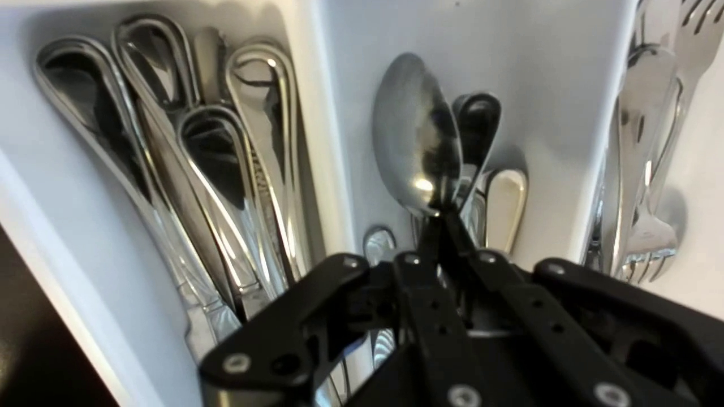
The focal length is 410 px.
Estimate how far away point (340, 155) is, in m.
0.148
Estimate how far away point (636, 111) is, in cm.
17.2
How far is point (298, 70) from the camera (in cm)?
13.4
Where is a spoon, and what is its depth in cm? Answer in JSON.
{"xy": [416, 137], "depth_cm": 14.9}
